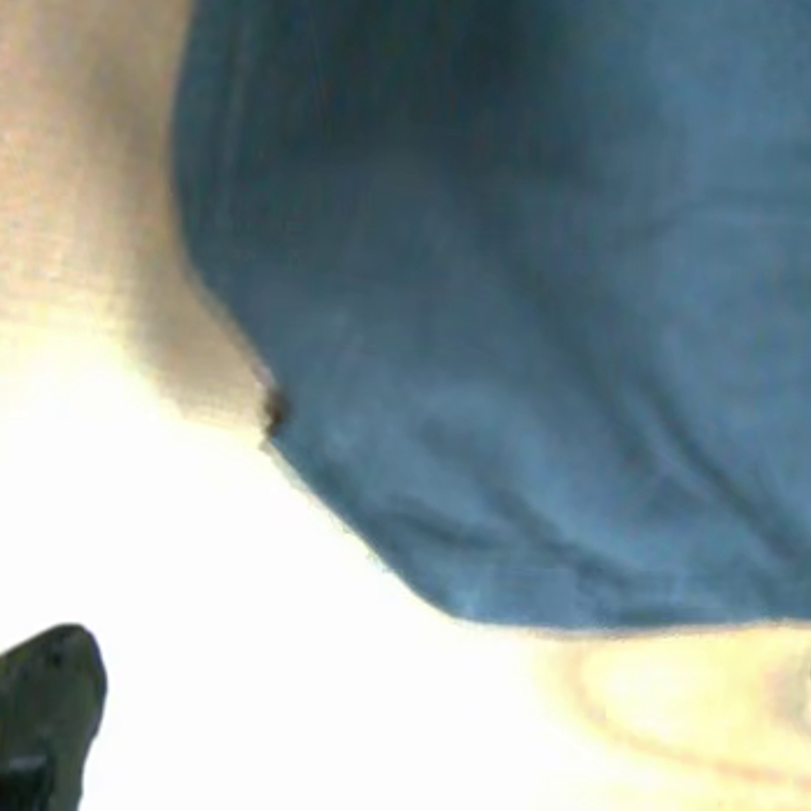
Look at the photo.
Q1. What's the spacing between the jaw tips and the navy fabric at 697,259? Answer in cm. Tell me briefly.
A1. That's about 19.3 centimetres.

